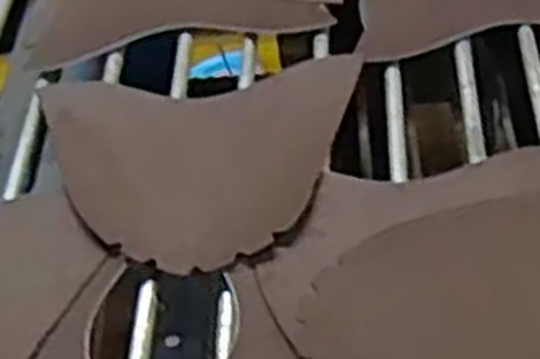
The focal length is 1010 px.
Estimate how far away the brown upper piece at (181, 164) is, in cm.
75.3
